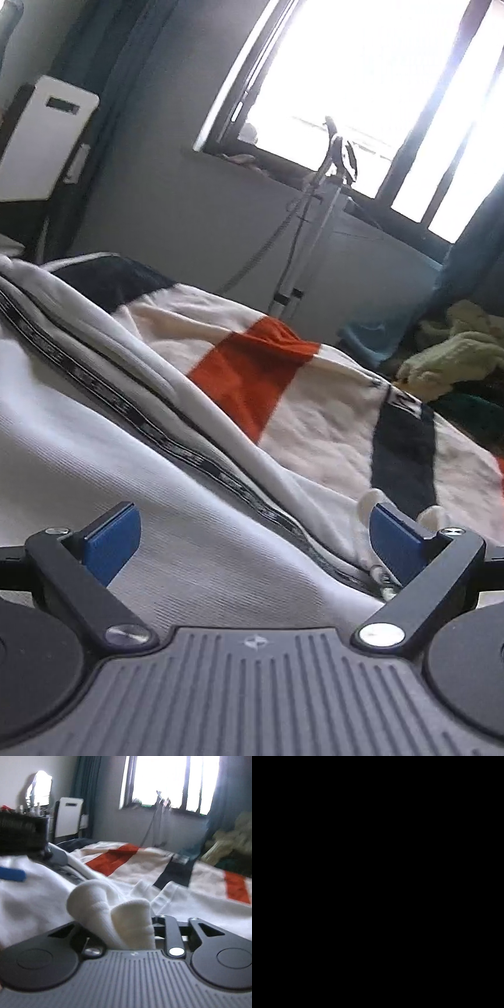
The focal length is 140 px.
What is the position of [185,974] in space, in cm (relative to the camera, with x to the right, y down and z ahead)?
(2.2, 3.5, 4.3)

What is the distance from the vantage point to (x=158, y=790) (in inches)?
42.90

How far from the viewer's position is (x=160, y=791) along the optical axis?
1096 mm

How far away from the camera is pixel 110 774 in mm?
1497

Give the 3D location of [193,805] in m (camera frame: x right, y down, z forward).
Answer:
(0.783, -0.891, 1.389)

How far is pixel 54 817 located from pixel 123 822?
0.883 m

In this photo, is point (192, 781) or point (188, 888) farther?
point (192, 781)

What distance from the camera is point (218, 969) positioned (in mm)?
39

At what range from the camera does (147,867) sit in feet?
1.459

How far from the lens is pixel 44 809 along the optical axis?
1383 mm

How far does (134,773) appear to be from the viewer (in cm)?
149.7

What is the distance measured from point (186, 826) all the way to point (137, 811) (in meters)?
0.603

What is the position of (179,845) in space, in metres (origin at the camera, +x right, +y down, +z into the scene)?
(0.572, -0.394, 1.454)

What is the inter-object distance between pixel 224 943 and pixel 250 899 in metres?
0.407

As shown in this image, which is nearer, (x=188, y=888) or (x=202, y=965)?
(x=202, y=965)

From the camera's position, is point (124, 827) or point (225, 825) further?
point (124, 827)

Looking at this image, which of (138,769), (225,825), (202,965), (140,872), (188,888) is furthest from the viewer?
(138,769)

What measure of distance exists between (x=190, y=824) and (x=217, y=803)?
38.7 cm

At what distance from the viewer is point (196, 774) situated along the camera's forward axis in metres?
1.202

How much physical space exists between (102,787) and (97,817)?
0.426m

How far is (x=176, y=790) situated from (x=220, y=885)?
1.566m

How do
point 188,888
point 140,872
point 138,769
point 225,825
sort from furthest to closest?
point 138,769 > point 225,825 > point 140,872 > point 188,888

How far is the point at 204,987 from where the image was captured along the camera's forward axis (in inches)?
1.37
